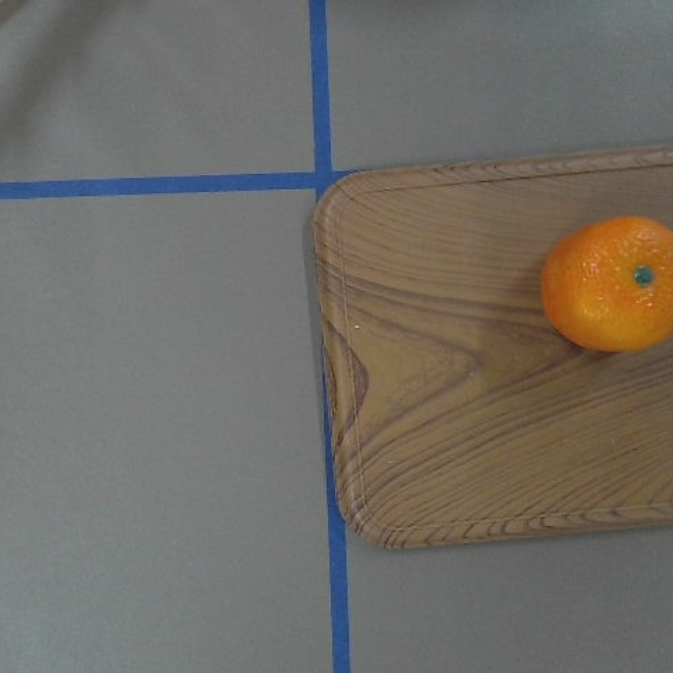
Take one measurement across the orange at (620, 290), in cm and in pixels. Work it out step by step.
Physical size ≈ 6.7 cm
Edge pixels: (620, 218), (620, 351)
Size in the image = 351 − 218 = 133 px
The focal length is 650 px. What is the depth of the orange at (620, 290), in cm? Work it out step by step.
Distance = focal length × physical size ÷ size in the image = 650 × 6.7 ÷ 133 = 32.7 cm
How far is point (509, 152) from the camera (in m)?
0.387
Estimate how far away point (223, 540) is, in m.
0.380
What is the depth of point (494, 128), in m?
0.387
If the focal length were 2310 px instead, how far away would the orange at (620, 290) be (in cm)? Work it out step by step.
Distance = focal length × physical size ÷ size in the image = 2310 × 6.7 ÷ 133 = 116.4 cm
